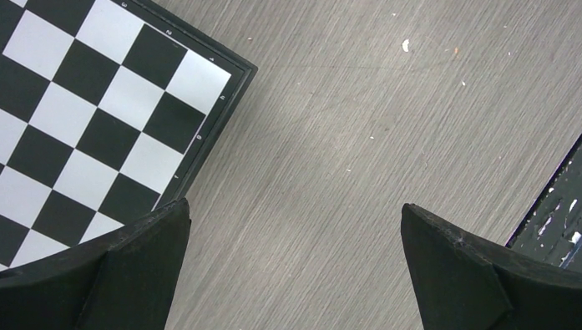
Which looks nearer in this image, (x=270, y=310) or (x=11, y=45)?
(x=11, y=45)

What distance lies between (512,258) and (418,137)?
0.24 m

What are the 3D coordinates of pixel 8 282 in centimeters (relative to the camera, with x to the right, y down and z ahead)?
(-5.0, 2.1, 6.5)

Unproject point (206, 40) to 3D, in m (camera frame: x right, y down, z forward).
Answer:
(-0.063, -0.093, 0.270)

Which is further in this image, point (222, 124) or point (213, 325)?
point (213, 325)

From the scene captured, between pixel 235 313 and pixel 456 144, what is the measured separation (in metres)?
0.25

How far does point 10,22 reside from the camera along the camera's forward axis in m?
0.26

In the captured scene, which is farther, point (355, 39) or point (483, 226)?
point (483, 226)

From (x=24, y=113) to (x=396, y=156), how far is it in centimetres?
29.4

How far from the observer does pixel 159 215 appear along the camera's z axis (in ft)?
0.40

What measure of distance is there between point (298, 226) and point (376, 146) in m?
0.10

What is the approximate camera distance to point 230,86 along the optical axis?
0.904ft

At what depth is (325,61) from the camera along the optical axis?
0.30 meters

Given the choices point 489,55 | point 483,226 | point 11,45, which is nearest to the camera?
point 11,45

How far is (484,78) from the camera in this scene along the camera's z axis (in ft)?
1.04

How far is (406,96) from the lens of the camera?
12.27 inches

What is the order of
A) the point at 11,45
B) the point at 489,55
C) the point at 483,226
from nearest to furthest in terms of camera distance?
the point at 11,45
the point at 489,55
the point at 483,226

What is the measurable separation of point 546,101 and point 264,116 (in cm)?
26.0

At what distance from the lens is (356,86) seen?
306 mm

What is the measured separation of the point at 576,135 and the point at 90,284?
40.8 cm

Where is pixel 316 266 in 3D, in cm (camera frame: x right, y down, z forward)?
(2.4, 9.2, 32.7)

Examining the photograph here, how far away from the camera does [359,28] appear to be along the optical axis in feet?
0.98

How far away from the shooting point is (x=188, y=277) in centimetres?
31.6
